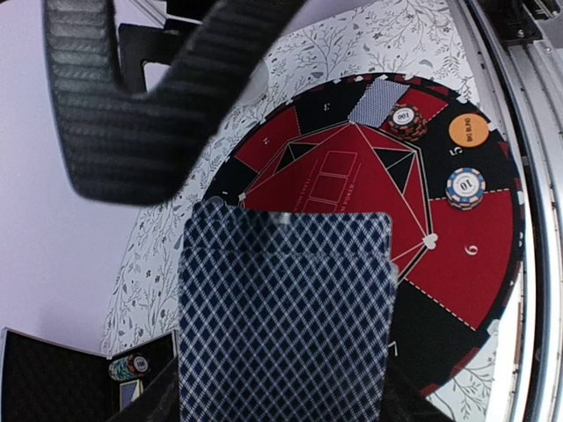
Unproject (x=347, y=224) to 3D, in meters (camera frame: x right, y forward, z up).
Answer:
(0.017, 0.074, -0.004)

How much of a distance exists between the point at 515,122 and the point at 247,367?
1.262 ft

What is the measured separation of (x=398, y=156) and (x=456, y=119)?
0.286 ft

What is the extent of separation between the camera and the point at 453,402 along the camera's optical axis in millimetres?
192

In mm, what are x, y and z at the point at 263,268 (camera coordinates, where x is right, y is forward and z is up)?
(-4, 72, -15)

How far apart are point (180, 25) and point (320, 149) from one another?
0.304 meters

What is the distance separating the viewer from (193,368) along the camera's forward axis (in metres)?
0.067

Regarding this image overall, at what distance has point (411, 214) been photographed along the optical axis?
0.970ft

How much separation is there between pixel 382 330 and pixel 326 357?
15 millimetres

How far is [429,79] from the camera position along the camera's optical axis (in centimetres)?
35.3

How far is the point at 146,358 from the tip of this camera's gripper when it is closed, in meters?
0.426

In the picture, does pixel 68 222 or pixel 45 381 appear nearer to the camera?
pixel 45 381

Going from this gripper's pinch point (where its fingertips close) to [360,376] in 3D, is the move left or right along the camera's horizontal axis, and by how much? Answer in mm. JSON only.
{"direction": "right", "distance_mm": 20}

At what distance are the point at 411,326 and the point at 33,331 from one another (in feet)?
2.201

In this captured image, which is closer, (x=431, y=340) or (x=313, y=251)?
(x=313, y=251)

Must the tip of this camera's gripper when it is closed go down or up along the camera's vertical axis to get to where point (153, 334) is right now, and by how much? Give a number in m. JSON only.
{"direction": "down", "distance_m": 0.166}

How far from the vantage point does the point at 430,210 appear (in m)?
0.284

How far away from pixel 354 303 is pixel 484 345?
0.228 meters

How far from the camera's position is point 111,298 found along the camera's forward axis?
1.943 ft

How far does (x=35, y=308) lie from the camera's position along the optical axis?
450 mm

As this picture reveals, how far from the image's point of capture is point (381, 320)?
0.221ft

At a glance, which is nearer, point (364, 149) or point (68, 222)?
point (364, 149)

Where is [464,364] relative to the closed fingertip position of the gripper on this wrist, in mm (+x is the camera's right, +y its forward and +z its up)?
(161, 108, -84)

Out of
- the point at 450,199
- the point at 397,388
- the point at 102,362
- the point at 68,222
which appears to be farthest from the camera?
the point at 68,222

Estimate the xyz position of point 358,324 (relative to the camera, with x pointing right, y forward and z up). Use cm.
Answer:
(1.9, 6.8, -2.8)

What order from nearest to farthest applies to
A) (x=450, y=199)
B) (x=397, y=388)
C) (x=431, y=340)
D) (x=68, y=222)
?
(x=397, y=388)
(x=431, y=340)
(x=450, y=199)
(x=68, y=222)

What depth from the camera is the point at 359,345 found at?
0.066 m
